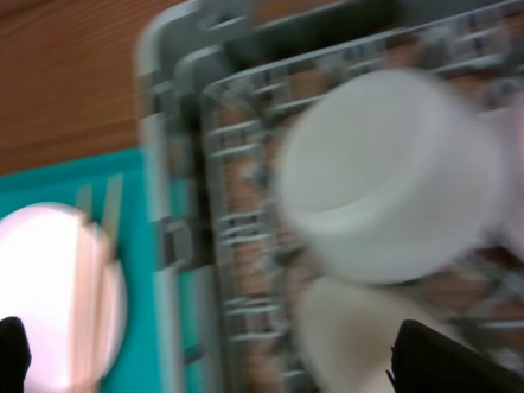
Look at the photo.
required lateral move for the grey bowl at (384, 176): right
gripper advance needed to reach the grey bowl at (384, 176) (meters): 0.084
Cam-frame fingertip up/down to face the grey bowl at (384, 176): up
